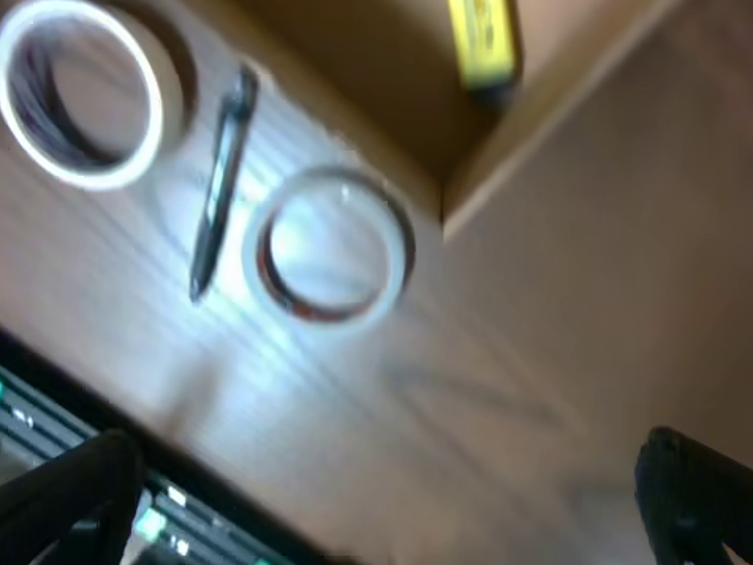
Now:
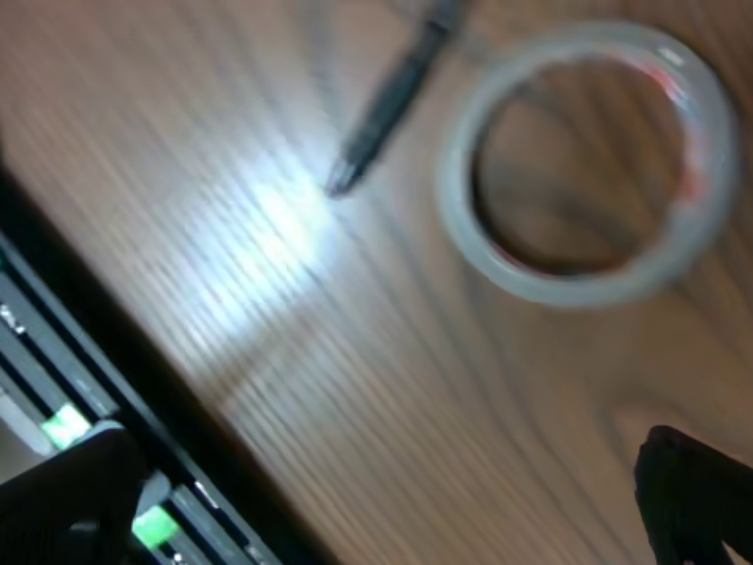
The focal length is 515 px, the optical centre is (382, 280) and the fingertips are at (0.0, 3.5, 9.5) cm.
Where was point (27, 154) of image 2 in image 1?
[2, 310]
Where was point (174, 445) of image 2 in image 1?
[148, 467]
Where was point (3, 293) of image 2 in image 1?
[13, 402]
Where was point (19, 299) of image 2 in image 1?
[25, 403]
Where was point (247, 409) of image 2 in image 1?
[191, 436]
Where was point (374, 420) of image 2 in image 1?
[268, 425]
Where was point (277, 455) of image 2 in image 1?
[218, 459]
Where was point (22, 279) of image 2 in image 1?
[22, 390]
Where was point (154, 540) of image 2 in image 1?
[154, 531]
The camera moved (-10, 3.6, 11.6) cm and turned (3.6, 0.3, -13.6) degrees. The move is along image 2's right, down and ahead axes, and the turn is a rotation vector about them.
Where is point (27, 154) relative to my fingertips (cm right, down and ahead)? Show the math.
Same point in image 1: (2, 310)
Lens distortion: small
With the camera's turn undone = (2, 310) rotated by (-3.6, -0.3, 13.6) degrees = (-2, 251)
Disparity in y = 251 − 154 = 97 px
Pixels from centre = 251 − 280 = -29 px
Depth = (focal length × move down − pixels from centre × move ahead) ÷ disparity = (515 × 3.6 − (-29) × 11.6) ÷ 97 = (1854 − (-336.4)) ÷ 97 = 2190.4 ÷ 97 = 22.6 cm
Right of the camera ≈ -15.8 cm
Down from the camera ≈ -5.6 cm
Offset = (right, down, depth) − fingertips = (-15.8, -5.6, 22.6) − (0.0, 3.5, 9.5) = (-15.8, -9.1, 13.1) cm
Between the fingers? no
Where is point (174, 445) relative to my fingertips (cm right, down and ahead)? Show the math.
Same point in image 1: (148, 467)
Lens distortion: small
With the camera's turn undone = (148, 467) rotated by (-3.6, -0.3, 13.6) degrees = (97, 442)
Disparity in x = 97 − 174 = -77 px
Pixels from centre = 97 − 382 = -285 px
Depth = (focal length × move right − pixels from centre × move ahead) ÷ disparity = (515 × (-10) − (-285) × 11.6) ÷ (-77) = (-5150 − (-3306)) ÷ (-77) = -1844 ÷ (-77) = 23.9 cm
Right of the camera = (x − centre x) × depth ÷ focal length = (174 − 382) × 23.9 ÷ 515 = -9.7 cm
Down from the camera = (y − centre y) × depth ÷ focal length = (445 − 280) × 23.9 ÷ 515 = 7.7 cm
Offset = (right, down, depth) − fingertips = (-9.7, 7.7, 23.9) − (0.0, 3.5, 9.5) = (-9.7, 4.2, 14.4) cm
Between the fingers? no
